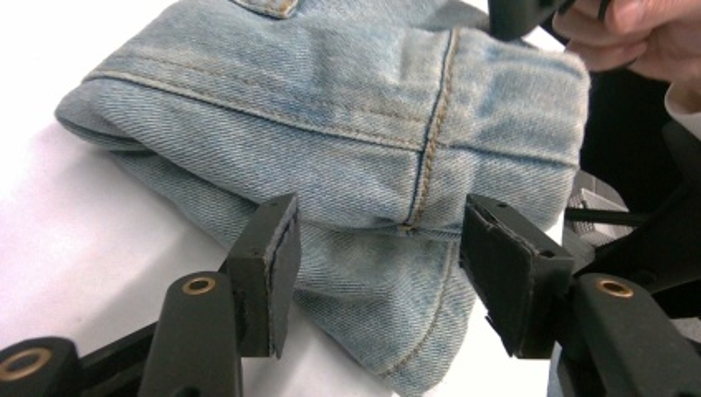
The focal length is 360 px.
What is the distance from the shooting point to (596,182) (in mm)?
1445

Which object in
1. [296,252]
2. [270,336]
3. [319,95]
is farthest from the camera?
[319,95]

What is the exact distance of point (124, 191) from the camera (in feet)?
0.427

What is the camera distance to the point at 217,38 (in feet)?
0.399

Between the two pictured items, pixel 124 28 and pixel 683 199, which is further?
pixel 683 199

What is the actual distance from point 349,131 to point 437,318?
0.077 meters

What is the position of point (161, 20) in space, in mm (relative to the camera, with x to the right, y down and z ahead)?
(-68, -64, 128)

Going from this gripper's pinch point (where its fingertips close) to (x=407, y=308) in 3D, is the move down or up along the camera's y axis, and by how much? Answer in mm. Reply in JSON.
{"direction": "down", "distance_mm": 33}

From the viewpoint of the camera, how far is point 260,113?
11.4cm

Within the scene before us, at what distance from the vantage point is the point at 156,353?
0.050 meters

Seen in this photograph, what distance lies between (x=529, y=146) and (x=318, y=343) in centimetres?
10.2

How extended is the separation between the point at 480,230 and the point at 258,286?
0.053m

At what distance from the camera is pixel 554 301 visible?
0.069 metres

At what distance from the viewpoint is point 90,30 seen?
0.156 metres

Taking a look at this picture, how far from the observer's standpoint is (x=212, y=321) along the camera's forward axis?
5.6cm

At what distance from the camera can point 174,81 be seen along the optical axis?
0.112 metres

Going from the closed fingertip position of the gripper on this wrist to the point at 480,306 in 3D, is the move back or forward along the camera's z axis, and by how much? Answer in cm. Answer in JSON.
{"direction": "forward", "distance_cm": 5.8}

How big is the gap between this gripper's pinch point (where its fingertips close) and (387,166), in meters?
0.019

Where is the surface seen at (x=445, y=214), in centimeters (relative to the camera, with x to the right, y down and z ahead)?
(3.2, 0.5, 12.1)

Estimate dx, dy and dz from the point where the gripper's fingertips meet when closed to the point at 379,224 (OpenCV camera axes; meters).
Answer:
(0.000, 0.001, 0.010)

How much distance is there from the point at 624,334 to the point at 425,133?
79 mm

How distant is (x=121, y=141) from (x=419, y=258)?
115 mm

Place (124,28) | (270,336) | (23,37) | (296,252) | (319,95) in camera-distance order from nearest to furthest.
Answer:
1. (270,336)
2. (296,252)
3. (319,95)
4. (23,37)
5. (124,28)

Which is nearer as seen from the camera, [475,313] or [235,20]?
[235,20]

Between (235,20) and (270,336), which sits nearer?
(270,336)

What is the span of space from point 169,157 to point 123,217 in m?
0.032

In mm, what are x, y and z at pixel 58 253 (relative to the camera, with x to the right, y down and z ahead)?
(-92, 17, 112)
